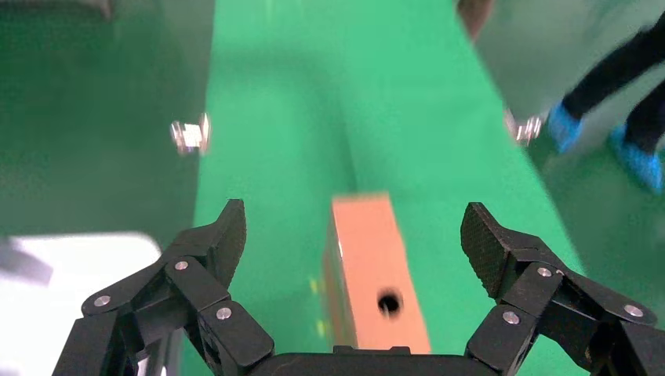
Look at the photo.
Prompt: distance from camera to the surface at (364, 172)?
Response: It's roughly 62.7 centimetres from the lens.

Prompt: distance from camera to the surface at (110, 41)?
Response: It's roughly 184.6 centimetres from the lens.

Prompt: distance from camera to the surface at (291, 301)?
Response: It's roughly 50.3 centimetres from the lens.

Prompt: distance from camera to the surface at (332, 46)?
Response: It's roughly 80.9 centimetres from the lens.

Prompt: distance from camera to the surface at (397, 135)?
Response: It's roughly 67.6 centimetres from the lens.

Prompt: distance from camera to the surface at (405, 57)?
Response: It's roughly 78.4 centimetres from the lens.

